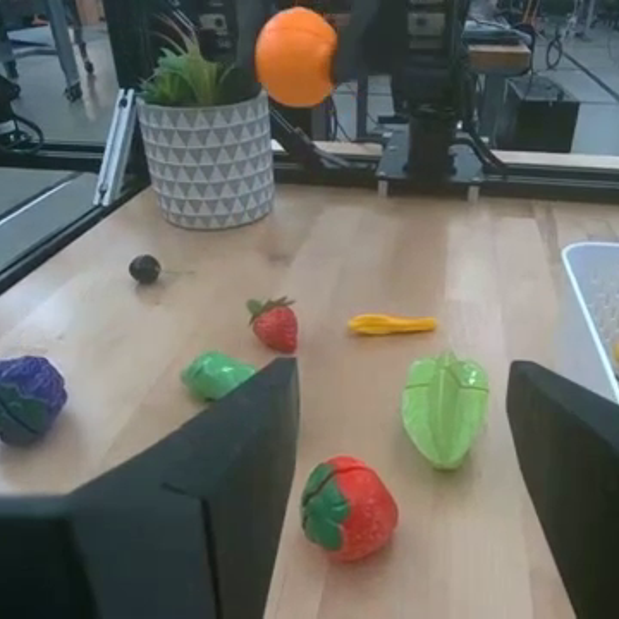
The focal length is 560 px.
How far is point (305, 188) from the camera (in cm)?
69.0
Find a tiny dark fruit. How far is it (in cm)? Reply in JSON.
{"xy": [147, 265], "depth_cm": 48.2}
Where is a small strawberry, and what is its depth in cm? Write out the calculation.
Pixel: (272, 315)
Edge pixels: (271, 302), (274, 348)
Apparent span = √((274 - 271)² + (348 - 302)²) = 46 px
Real span ≈ 3.3 cm
Depth = focal length × real span / apparent span = 560 × 3.3 / 46 = 40.2 cm
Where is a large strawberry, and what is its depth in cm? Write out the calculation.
Pixel: (348, 506)
Edge pixels: (311, 475), (381, 545)
Apparent span = √((381 - 311)² + (545 - 475)²) = 99 px
Real span ≈ 4.5 cm
Depth = focal length × real span / apparent span = 560 × 4.5 / 99 = 25.5 cm
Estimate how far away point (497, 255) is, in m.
0.54
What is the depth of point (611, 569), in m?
0.07
